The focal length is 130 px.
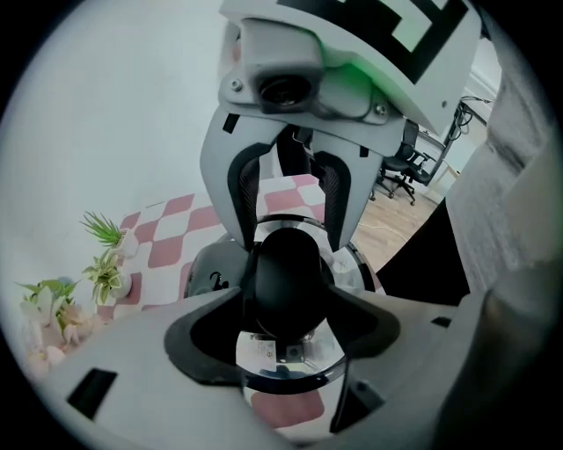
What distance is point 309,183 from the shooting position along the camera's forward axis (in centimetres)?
33.3

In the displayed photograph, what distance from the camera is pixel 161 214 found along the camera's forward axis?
0.853 feet

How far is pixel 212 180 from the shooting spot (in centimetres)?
9.5

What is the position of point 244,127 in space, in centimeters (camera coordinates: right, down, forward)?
(-2.4, -6.2, 7.4)

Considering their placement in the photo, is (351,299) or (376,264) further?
(376,264)

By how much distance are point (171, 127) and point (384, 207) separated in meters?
1.928

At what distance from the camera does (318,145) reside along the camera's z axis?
78 mm

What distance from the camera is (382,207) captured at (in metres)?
1.361

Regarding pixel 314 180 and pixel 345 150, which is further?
pixel 314 180

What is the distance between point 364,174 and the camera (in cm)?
8.7

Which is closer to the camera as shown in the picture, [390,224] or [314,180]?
[314,180]

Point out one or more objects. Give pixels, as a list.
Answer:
- black knob [286, 282]

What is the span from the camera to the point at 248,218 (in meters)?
0.113

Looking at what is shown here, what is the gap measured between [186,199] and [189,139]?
0.252 metres

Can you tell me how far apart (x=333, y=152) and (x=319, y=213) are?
195 mm

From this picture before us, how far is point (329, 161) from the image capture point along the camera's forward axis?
0.283 feet

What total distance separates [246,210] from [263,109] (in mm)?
75

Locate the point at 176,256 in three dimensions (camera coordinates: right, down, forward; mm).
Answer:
(-190, 60, 199)
